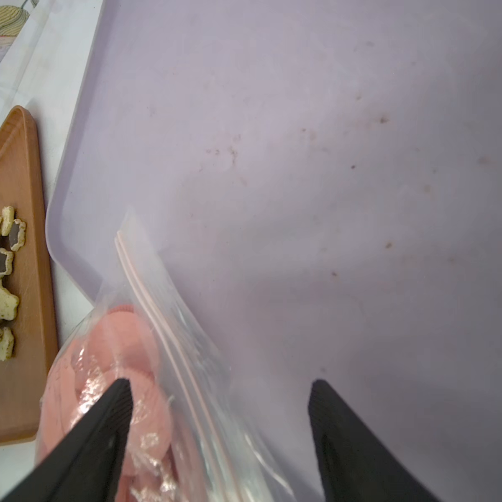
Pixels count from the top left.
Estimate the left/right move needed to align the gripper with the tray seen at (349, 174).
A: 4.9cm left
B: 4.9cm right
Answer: B: 4.9cm right
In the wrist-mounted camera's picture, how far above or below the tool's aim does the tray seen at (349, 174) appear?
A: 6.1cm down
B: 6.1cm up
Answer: B: 6.1cm up
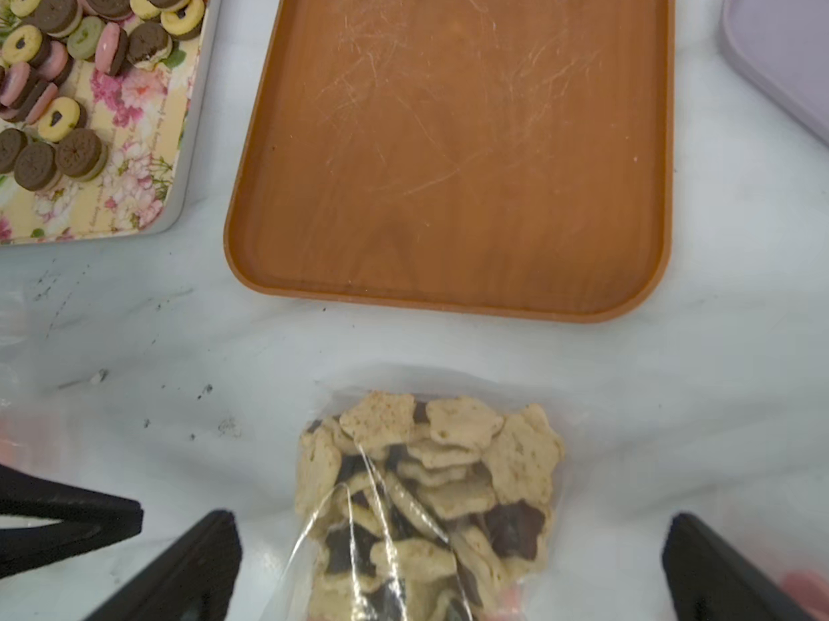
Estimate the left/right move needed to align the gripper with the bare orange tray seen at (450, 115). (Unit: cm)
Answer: 0.3cm left
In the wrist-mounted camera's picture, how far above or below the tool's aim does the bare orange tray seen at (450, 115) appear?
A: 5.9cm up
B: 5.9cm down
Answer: A: 5.9cm up
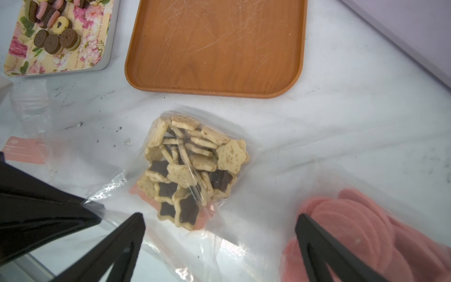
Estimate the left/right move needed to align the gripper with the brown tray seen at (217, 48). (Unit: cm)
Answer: 0.5cm left
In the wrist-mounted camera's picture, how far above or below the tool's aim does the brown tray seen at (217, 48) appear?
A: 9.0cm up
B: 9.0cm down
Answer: A: 9.0cm up
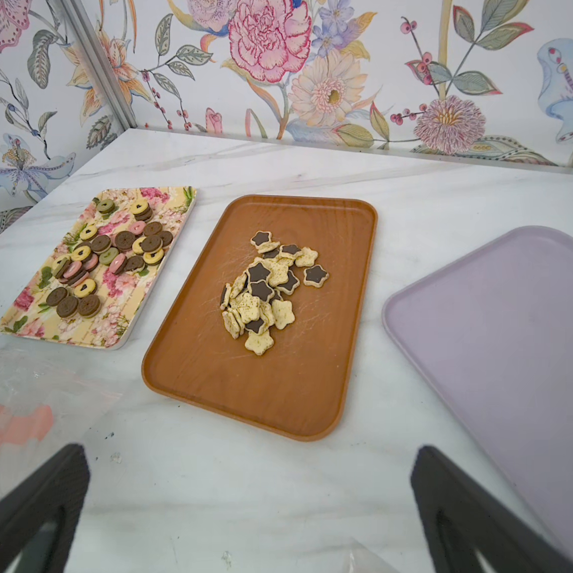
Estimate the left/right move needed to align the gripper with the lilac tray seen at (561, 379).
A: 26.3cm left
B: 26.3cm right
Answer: B: 26.3cm right
